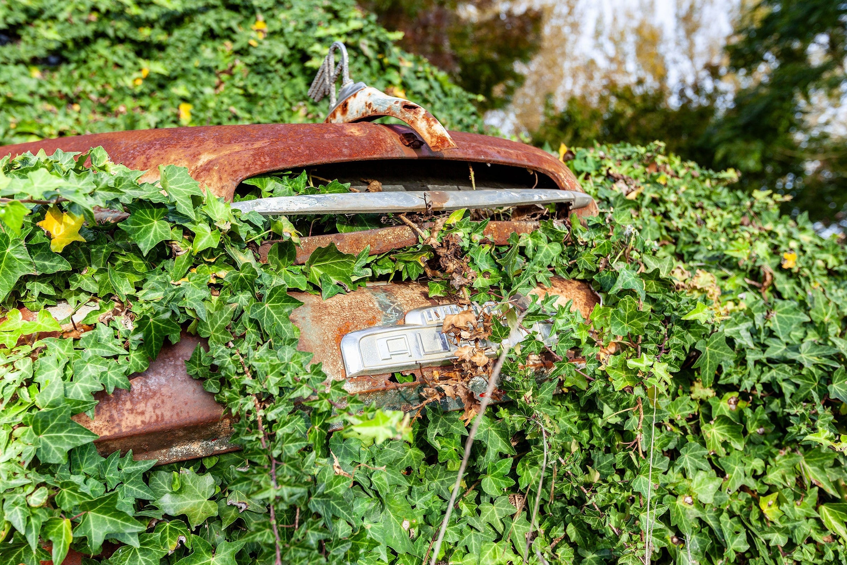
What distance separates the chrome trim strip from the camera, in centimetres? about 104 centimetres
I'd like the real length of the chrome trim strip, please. Use centimetres. about 61 centimetres
What's the real length of the chrome emblem badge, longest dimension, in centimetres? about 33 centimetres
The chrome emblem badge near (x=407, y=343) to the chrome trim strip near (x=409, y=201), how far, in centimetres? about 26 centimetres
